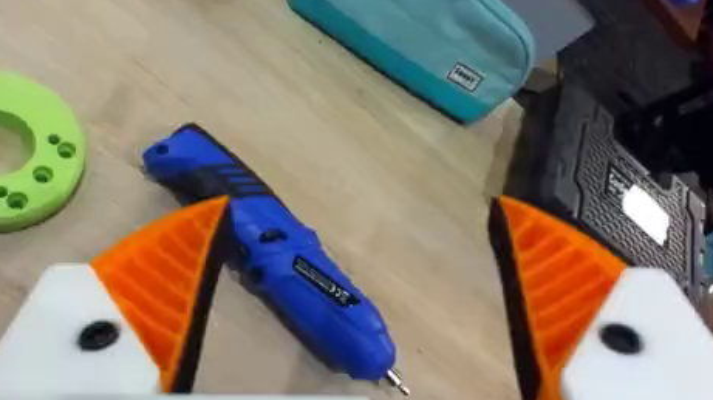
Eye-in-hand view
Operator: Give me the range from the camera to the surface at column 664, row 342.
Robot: The camera is 5.0 inches from the surface at column 664, row 342.
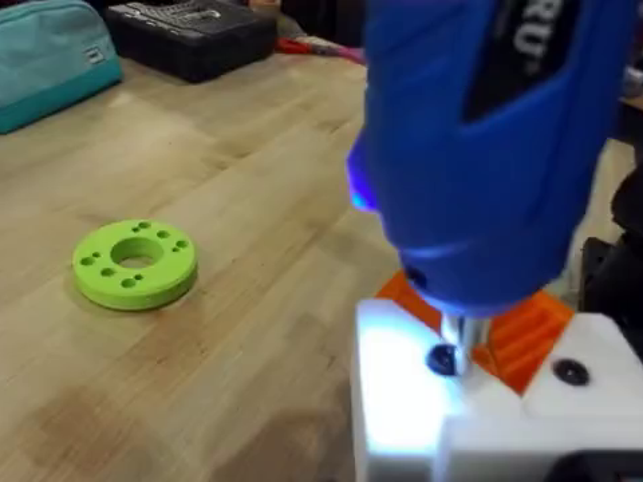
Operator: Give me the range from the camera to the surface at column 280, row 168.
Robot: The camera is 21.9 inches from the surface at column 280, row 168.
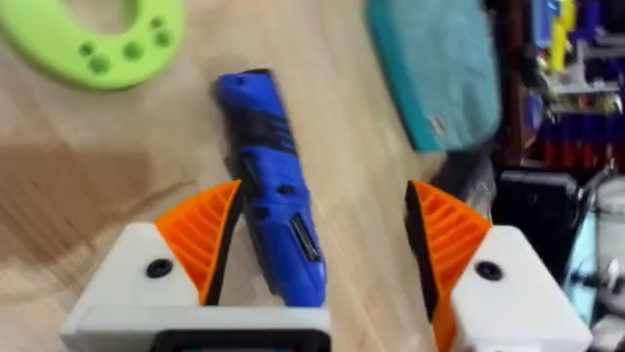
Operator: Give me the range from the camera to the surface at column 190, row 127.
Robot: The camera is 9.6 inches from the surface at column 190, row 127.
